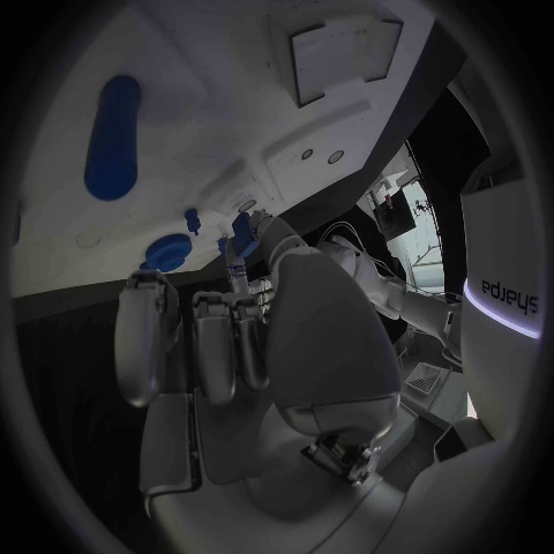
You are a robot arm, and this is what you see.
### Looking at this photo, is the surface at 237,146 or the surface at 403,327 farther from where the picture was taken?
the surface at 403,327

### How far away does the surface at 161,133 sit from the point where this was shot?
0.058 m

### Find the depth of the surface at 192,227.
0.141 m

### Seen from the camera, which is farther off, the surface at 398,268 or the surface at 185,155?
the surface at 398,268

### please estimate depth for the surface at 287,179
0.165 m

